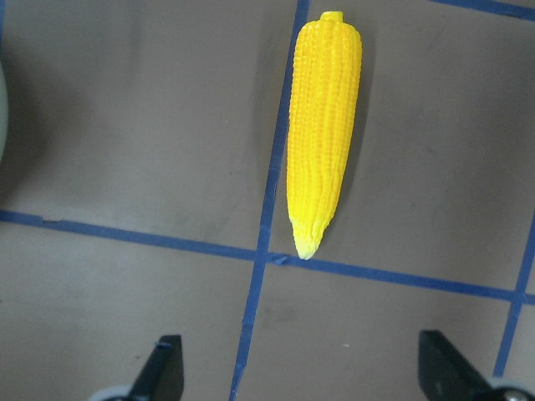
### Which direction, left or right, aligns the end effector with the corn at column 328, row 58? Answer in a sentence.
To grasp the corn at column 328, row 58, the jaws have to slide right.

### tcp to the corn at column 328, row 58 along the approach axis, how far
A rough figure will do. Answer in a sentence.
Projected onto the approach axis, the distance from the fingertips to the corn at column 328, row 58 comes to 13 centimeters.

